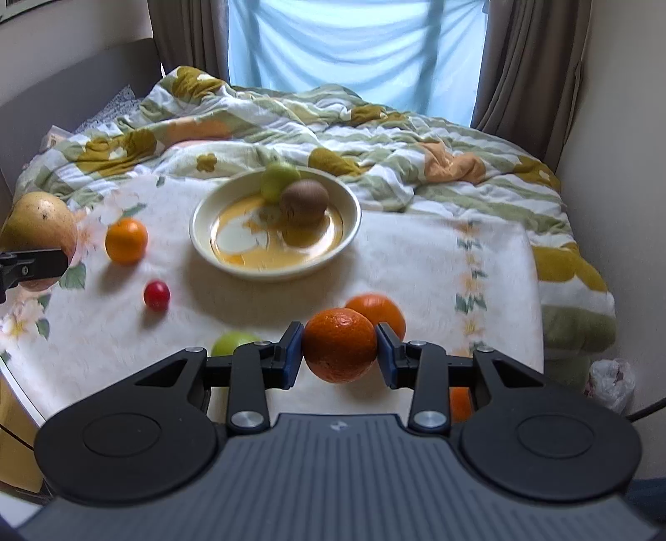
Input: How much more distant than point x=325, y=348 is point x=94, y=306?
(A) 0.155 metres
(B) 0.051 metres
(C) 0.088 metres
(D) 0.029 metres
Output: A
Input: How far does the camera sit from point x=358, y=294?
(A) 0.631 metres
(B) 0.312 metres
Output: B
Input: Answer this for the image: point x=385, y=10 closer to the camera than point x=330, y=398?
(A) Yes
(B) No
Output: B
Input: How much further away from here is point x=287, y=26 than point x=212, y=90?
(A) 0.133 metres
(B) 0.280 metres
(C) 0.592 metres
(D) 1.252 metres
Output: B
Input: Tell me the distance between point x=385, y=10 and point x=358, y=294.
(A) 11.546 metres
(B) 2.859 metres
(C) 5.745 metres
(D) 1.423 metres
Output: D
